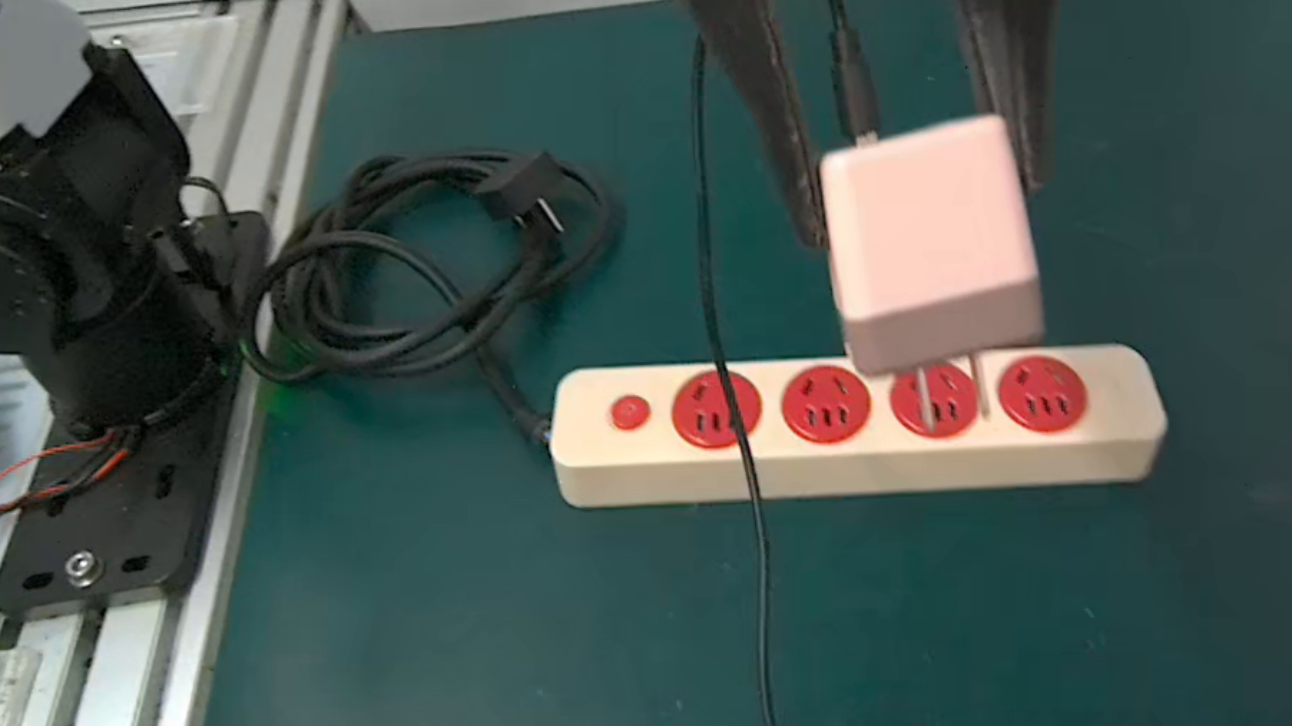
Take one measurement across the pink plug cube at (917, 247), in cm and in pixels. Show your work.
Actual span ≈ 3.7 cm
Endpoints: (831, 266), (1027, 224)
Apparent span = √((1027 − 831)² + (266 − 224)²) = 200 px
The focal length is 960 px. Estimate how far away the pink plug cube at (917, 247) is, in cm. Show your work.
Distance from the camera = focal length × actual span ÷ apparent span = 960 × 3.7 ÷ 200 = 17.8 cm
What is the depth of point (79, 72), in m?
0.324
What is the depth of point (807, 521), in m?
0.407
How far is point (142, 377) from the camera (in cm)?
39.9
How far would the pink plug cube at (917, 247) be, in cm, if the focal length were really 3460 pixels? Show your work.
Distance from the camera = focal length × actual span ÷ apparent span = 3460 × 3.7 ÷ 200 = 64.0 cm
